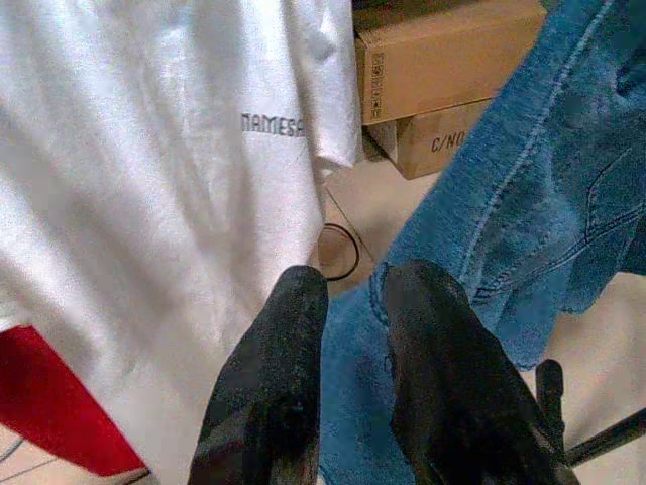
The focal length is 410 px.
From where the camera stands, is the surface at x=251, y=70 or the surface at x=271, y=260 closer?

the surface at x=251, y=70

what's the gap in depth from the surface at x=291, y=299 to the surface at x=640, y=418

about 333 mm

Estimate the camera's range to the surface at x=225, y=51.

about 329 mm

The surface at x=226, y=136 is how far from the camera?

about 368 mm

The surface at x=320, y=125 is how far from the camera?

about 403 mm

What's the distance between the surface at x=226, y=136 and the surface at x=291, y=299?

about 317 mm

